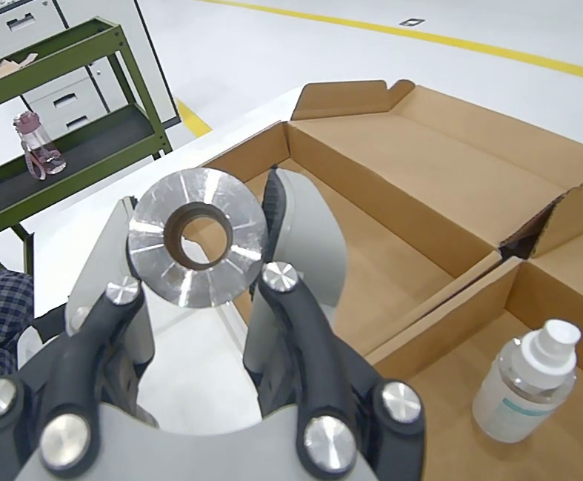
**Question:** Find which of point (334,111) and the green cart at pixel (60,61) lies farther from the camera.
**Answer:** The green cart at pixel (60,61).

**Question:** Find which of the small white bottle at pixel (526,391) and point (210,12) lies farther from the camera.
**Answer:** Point (210,12).

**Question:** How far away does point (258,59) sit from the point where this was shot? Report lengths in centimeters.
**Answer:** 246.8 centimeters.

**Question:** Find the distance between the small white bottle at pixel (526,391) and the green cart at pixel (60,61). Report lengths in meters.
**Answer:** 0.998 meters.

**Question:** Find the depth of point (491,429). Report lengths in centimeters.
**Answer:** 28.7 centimeters.

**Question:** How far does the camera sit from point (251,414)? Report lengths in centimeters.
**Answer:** 33.4 centimeters.

